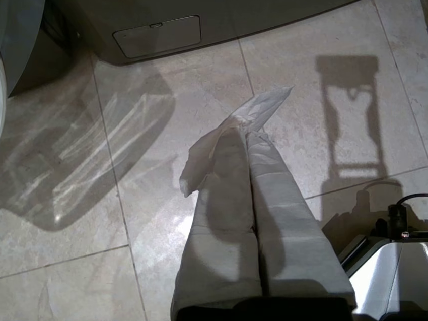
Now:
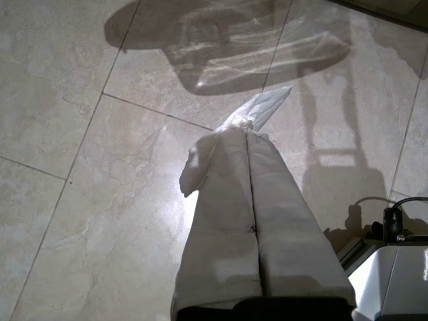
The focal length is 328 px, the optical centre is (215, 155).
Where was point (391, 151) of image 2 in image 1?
[323, 150]
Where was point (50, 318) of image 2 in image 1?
out of view
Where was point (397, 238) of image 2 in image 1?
on the gripper
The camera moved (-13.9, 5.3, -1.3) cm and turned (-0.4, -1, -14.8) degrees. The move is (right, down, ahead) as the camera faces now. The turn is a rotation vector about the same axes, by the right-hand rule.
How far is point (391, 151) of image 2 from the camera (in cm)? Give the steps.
Match in image 1: (323, 150)
Lens distortion: small
With the camera's turn undone = (323, 150) rotated by (0.4, 1, 14.8) degrees = (327, 176)
Parallax in x = 327 - 391 = -64 px
Pixels from centre = 327 - 215 = 112 px
Depth = (focal length * move right - pixels from centre * move ahead) / parallax = (328 * (-13.9) - 112 * (-1.3)) / (-64) = (-4559.2 - (-145.6)) / (-64) = -4413.6 / (-64) = 69.0 cm
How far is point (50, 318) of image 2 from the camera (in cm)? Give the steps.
Match in image 1: out of view, so can't triangulate
Depth by eye: about 62.4 cm
